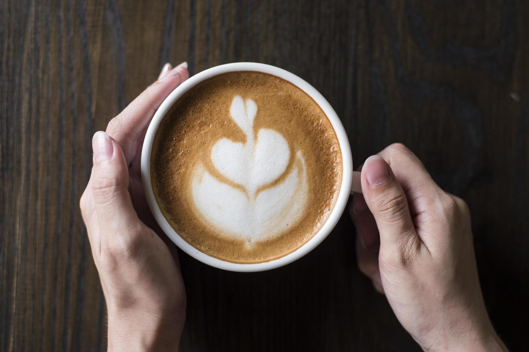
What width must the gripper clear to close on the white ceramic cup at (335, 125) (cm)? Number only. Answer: 10.4
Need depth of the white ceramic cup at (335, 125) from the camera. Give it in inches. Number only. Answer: 10.6
